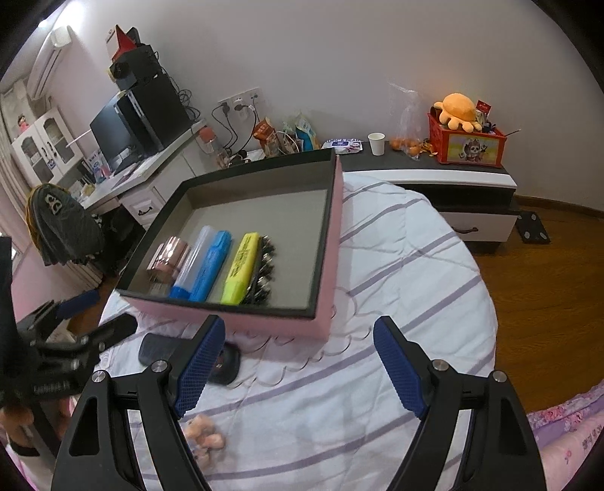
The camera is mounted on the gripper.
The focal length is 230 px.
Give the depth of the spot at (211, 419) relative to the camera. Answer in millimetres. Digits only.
170

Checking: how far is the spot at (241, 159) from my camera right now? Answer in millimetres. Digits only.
1102

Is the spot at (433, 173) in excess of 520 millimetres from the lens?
yep

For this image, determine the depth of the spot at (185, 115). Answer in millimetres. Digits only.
946

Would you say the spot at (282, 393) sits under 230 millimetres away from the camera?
yep

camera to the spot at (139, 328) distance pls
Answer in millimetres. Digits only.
264

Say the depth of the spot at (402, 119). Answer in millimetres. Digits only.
795

